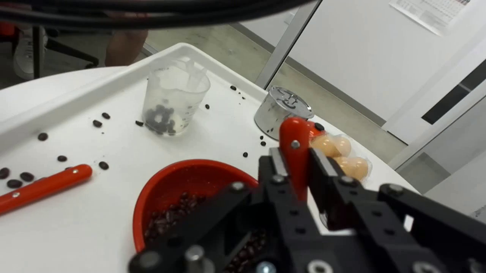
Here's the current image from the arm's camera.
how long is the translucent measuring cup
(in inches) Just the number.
4.7
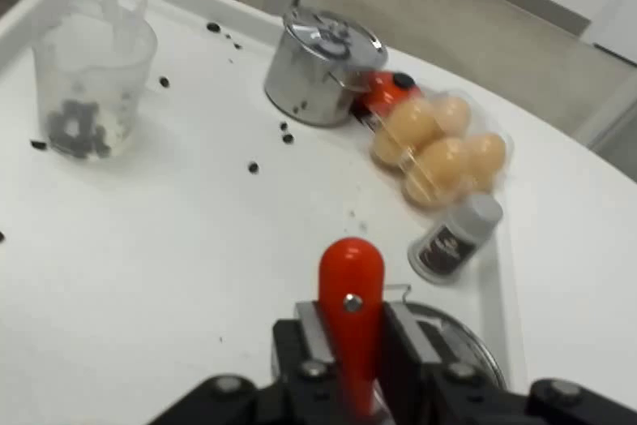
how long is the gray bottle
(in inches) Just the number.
3.0
